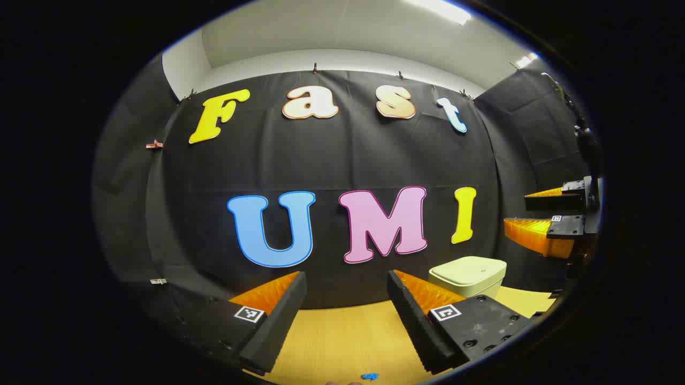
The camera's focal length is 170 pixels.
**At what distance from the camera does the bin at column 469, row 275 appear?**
about 35.2cm

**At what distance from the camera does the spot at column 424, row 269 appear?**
about 64.9cm

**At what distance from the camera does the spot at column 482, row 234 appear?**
about 71.8cm

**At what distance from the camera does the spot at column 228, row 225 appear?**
about 53.4cm

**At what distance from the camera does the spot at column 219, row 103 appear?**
about 56.9cm

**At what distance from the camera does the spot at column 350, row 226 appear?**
about 60.7cm

